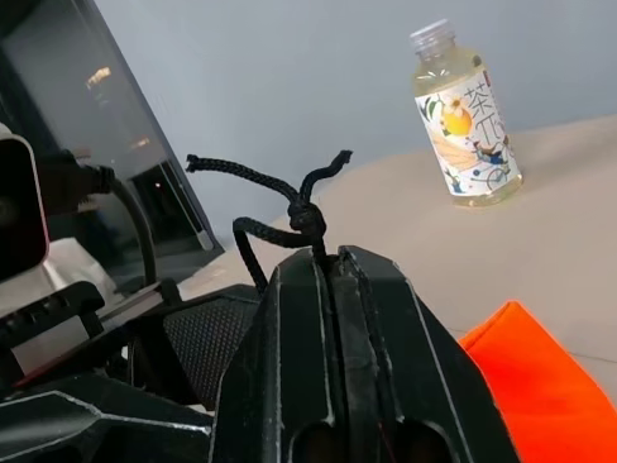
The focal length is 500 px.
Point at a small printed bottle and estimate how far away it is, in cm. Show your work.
Position in the image: (455, 101)
Edge pixels: (431, 25), (491, 204)
Apparent size = √((491 - 431)² + (204 - 25)²) = 189 px
Physical size ≈ 17.2 cm
Depth = focal length · physical size / apparent size = 500 · 17.2 / 189 = 45.5 cm
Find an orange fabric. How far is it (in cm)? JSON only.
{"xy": [543, 397], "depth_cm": 19.5}
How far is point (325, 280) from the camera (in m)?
0.080
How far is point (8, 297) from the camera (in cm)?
14.5
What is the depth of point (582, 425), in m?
0.189
